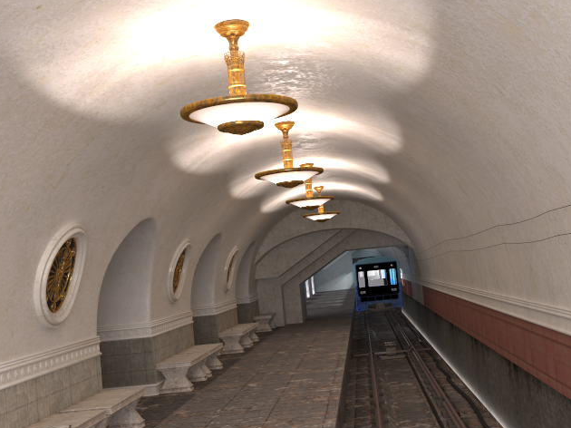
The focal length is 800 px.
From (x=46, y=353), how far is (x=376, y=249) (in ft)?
176

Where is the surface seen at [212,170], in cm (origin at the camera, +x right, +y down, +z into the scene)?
(-119, -71, 1329)

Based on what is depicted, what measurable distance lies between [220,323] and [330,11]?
1447 centimetres

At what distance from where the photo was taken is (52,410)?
9.15 meters

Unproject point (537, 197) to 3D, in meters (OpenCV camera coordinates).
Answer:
(2.38, -0.16, 7.52)

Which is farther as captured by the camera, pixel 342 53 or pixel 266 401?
pixel 266 401

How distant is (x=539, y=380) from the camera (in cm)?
982

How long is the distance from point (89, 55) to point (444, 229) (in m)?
10.3

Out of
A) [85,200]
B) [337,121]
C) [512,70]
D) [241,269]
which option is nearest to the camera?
[512,70]

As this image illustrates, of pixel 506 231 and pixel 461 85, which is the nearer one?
pixel 461 85

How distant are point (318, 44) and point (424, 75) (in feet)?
3.42

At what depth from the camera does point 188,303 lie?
54.5 feet

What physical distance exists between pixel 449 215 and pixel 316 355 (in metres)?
4.93

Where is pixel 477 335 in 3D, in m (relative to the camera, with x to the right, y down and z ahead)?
(3.46, 2.20, 14.36)

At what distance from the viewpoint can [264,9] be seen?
661 cm

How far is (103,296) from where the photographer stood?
45.0 feet

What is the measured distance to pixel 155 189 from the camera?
11.6m

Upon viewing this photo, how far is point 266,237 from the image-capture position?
1030 inches

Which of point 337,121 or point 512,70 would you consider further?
point 337,121

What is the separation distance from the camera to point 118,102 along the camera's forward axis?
26.0 ft

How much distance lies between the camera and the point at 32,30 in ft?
18.7

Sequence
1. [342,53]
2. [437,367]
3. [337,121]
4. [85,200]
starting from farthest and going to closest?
[437,367], [337,121], [85,200], [342,53]

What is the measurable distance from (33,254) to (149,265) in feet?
16.4
